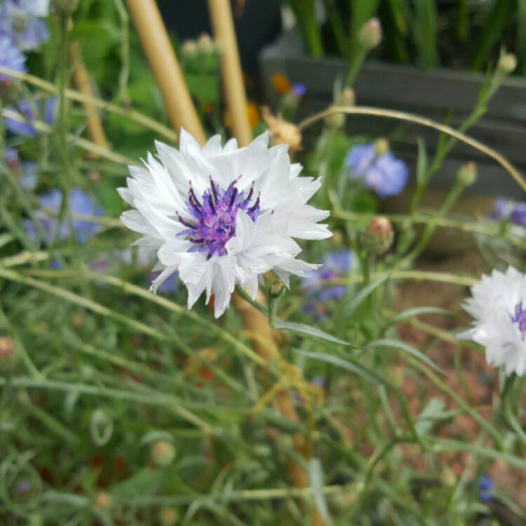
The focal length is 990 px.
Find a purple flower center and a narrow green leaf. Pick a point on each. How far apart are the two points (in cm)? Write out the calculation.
Purple flower center: at (216, 217), depth ≈ 23.2 cm
Narrow green leaf: at (369, 376), depth ≈ 26.8 cm
Offset in the image plane ≈ 5.7 cm
Depth offset = 26.8 − 23.2 = 3.6 cm
Straight-line distance = √(offset in the image plane² + depth offset²) = √(5.7² + 3.6²) = 6.7 cm
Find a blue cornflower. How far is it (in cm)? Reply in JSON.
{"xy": [63, 226], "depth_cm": 42.5}
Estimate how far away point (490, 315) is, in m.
0.261
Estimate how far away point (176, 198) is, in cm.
23.3
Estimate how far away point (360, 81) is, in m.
0.572
